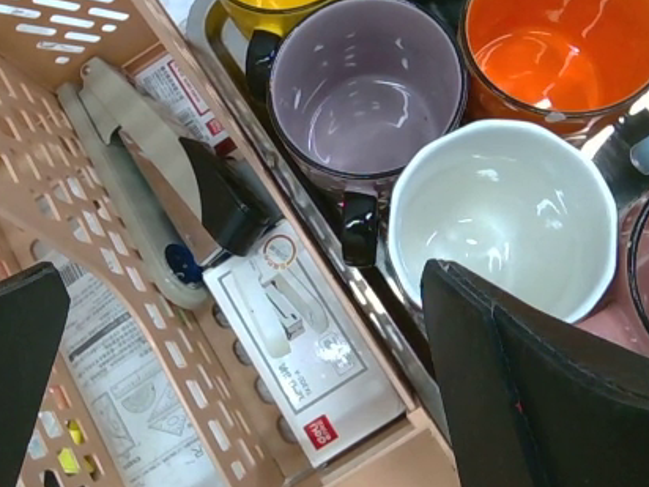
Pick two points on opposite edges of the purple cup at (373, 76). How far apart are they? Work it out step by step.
True size: about 9.2 cm
Edges: (311, 179), (417, 6)
Apparent size = sqrt((417 - 311)^2 + (179 - 6)^2) = 203 px
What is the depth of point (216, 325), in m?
0.343
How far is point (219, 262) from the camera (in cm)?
31.9
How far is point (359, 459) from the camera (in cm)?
25.4
